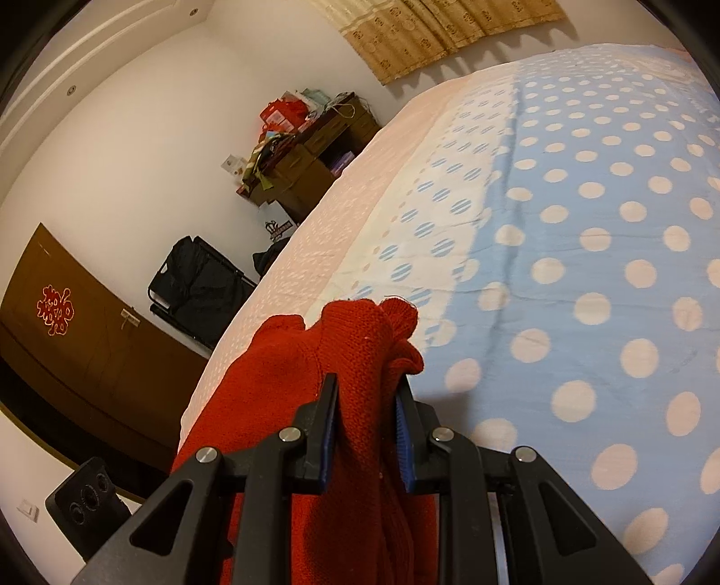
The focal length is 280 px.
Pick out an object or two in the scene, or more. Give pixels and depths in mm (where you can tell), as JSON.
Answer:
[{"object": "dark brown wooden door", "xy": [76, 324]}, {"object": "black folding chair", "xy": [198, 288], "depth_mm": 1596}, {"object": "red paper cutout", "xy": [55, 310]}]

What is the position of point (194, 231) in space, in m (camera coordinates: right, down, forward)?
(-1.208, -0.566, 1.649)

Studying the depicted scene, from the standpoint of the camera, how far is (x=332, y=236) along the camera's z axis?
1.625ft

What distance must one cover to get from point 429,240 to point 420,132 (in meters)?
0.437

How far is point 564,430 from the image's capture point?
4.71 inches

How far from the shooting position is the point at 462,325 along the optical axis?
0.715 ft

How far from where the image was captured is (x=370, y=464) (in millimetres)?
85

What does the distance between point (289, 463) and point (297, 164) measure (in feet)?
5.948

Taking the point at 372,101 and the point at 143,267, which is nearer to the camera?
the point at 143,267

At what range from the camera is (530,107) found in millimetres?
327

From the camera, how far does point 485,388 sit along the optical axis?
0.568 ft

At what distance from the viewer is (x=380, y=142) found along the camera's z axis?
723 millimetres

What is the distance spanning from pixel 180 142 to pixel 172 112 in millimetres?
326

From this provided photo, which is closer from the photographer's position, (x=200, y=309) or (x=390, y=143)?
(x=390, y=143)

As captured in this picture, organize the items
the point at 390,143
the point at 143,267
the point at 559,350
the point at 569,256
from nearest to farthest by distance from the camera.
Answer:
1. the point at 559,350
2. the point at 569,256
3. the point at 390,143
4. the point at 143,267

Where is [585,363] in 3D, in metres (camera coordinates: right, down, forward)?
(0.142, 0.034, 0.131)

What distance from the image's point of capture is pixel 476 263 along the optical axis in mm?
243

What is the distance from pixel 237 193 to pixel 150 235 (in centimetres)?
73.9
